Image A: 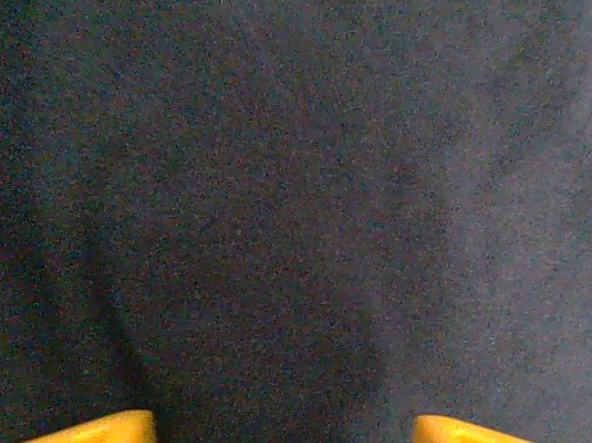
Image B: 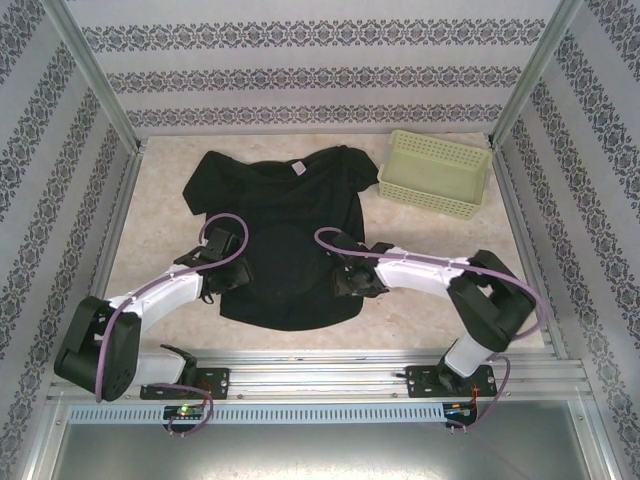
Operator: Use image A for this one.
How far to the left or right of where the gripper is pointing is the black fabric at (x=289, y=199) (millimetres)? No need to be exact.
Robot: right 1 millimetre
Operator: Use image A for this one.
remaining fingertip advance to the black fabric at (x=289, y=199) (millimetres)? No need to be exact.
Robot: around 33 millimetres
